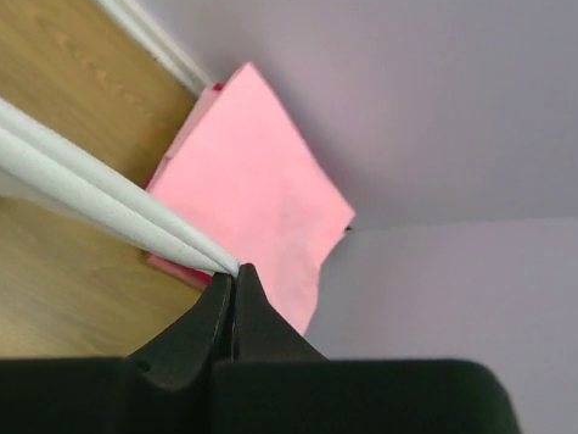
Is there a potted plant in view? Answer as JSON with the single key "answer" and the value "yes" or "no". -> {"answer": "no"}
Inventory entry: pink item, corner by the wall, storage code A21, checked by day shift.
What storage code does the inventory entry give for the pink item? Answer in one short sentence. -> The storage code is A21.
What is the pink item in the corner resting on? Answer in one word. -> Floor
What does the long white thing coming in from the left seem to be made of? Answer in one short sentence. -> It seems to be made of soft fabric.
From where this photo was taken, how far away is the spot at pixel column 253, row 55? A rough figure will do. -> about 55 cm
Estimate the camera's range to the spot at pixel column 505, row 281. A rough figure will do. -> about 60 cm
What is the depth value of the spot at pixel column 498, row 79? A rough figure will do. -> about 47 cm
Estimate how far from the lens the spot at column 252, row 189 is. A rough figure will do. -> about 54 cm
